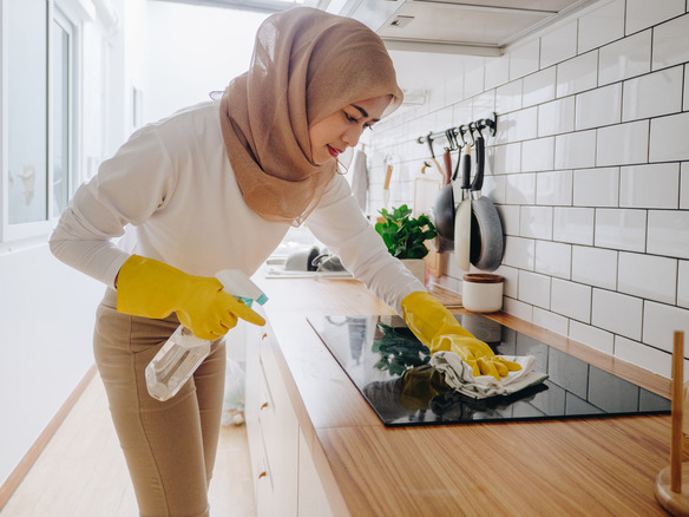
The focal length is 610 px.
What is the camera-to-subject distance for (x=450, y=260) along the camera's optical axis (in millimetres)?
2209

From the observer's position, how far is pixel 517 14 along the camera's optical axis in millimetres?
1417

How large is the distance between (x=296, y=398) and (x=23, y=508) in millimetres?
1523

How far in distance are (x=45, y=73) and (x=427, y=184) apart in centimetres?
185

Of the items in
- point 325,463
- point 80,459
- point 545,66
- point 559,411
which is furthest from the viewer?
point 80,459

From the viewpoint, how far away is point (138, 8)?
4.96 m

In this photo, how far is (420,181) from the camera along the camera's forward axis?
2.44m

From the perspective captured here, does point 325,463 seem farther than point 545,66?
No

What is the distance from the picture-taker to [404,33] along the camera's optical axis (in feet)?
5.24

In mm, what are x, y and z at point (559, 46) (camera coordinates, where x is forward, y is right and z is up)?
(1460, 514, 506)

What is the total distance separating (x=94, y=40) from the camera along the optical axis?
3856 mm

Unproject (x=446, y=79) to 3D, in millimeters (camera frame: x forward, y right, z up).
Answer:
(2141, 357, 625)

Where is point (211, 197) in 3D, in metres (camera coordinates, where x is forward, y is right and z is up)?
(1.16, -0.25, 0.12)

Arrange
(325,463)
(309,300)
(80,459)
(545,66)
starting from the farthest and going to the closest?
(80,459), (309,300), (545,66), (325,463)

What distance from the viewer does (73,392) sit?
121 inches

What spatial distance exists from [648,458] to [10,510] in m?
2.01

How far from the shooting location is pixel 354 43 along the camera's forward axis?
1.11 meters

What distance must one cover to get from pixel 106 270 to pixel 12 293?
4.63 feet

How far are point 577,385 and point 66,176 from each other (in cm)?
312

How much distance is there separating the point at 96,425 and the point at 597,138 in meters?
2.45

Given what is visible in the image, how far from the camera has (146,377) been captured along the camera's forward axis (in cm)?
117

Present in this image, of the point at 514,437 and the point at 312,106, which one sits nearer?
the point at 514,437

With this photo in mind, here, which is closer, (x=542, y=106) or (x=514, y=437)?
(x=514, y=437)
